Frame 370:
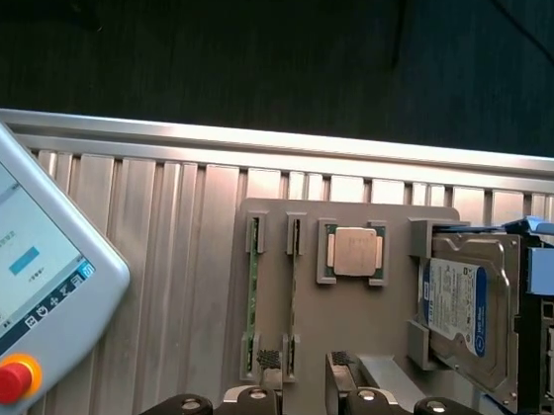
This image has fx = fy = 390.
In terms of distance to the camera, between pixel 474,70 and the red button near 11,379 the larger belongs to pixel 474,70.
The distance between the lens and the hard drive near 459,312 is 272 millimetres.
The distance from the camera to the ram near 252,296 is 338 millimetres.
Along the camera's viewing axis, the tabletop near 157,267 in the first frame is 364 millimetres out.
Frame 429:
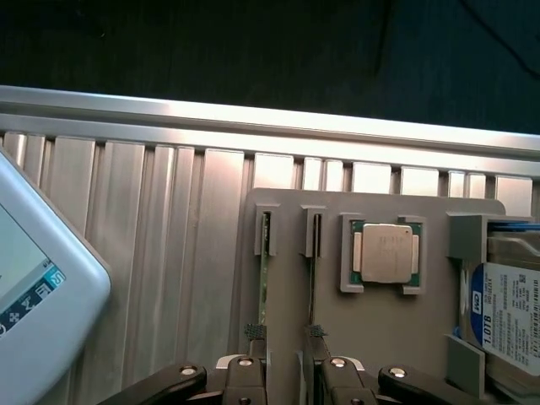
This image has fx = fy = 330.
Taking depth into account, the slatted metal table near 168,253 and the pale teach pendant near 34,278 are 88 millimetres apart.
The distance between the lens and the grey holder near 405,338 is 253 millimetres.
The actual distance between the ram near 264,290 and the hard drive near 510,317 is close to 156 millimetres.
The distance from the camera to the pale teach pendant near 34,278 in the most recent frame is 217 millimetres.
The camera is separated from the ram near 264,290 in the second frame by 241 millimetres.
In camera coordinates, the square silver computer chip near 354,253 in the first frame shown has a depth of 345 millimetres.
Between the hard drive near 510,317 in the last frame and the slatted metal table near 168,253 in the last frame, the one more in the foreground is the hard drive.
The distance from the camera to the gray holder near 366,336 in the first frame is 354 millimetres.
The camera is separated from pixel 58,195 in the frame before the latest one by 328 millimetres.
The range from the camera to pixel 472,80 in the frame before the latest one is 1253 millimetres.
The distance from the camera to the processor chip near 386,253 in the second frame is 242 millimetres.
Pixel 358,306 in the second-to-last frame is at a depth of 355 millimetres.
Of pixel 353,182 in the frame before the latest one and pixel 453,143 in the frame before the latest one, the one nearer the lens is pixel 353,182 in the frame before the latest one.
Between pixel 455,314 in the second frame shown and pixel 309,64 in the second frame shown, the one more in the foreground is pixel 455,314 in the second frame shown.
